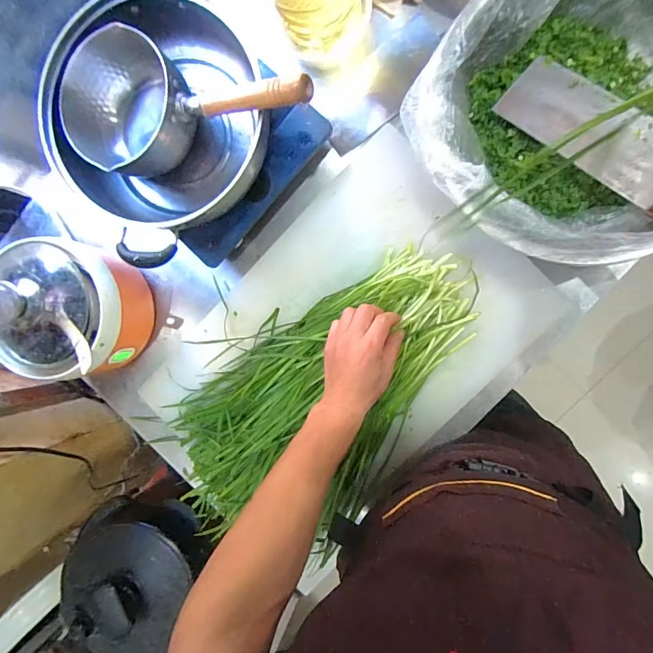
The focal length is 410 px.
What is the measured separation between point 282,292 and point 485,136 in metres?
0.338

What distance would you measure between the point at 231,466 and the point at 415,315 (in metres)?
0.325

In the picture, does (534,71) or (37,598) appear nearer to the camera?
(534,71)

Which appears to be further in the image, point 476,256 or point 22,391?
point 22,391

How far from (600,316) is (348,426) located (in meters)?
1.017

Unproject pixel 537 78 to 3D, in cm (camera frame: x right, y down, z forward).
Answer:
(25.2, -29.3, 48.2)

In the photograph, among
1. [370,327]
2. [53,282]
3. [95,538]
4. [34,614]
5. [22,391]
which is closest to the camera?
[370,327]

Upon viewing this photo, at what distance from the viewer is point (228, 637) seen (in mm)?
308

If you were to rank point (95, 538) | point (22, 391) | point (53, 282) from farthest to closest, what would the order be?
1. point (95, 538)
2. point (22, 391)
3. point (53, 282)

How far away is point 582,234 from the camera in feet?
1.464

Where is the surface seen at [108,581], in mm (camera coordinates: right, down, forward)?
(-347, 412, 663)

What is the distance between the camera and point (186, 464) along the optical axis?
628 millimetres

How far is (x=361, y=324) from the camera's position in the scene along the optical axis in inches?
18.94

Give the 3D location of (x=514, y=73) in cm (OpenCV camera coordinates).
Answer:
(23.1, -30.7, 49.6)

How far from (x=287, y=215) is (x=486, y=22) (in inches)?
13.12

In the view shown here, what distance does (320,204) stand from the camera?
58.9cm

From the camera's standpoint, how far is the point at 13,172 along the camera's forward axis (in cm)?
92.8

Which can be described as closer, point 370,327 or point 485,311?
point 370,327

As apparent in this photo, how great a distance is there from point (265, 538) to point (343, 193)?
0.441 meters

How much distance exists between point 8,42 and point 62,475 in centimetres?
62.9

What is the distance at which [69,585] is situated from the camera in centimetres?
70.8

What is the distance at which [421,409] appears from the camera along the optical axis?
0.570 metres

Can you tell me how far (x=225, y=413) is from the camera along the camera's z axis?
0.585 meters
